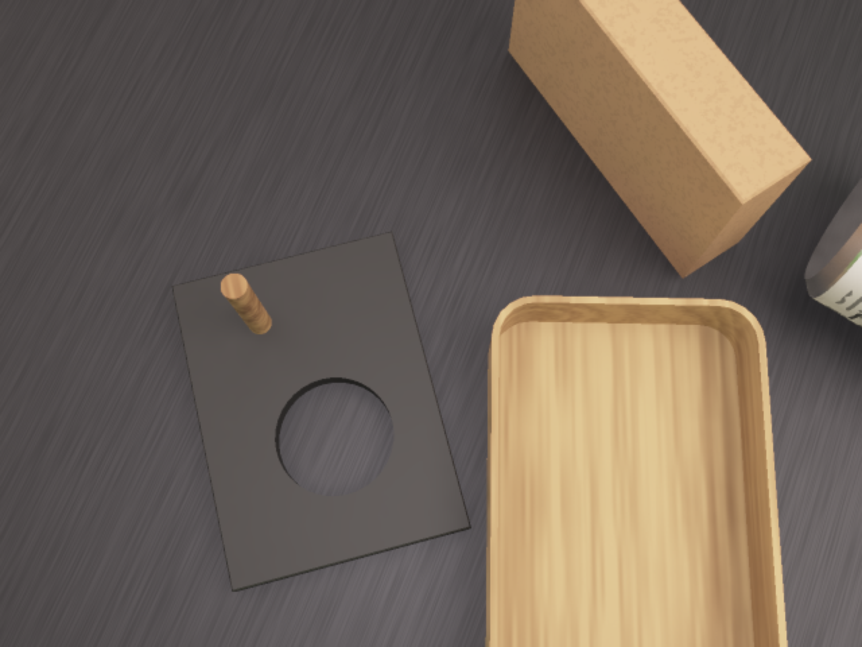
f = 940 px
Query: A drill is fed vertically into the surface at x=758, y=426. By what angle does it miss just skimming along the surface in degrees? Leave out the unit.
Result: 2
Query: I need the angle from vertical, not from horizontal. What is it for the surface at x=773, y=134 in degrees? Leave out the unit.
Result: 90
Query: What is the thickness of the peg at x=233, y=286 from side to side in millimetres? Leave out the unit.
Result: 8
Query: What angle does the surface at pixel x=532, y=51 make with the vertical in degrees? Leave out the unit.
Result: 0
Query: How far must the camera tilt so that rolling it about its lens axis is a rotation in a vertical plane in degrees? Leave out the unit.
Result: 75
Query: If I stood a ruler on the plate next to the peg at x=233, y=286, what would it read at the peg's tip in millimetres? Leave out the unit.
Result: 42
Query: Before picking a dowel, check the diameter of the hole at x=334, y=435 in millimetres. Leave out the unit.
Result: 39
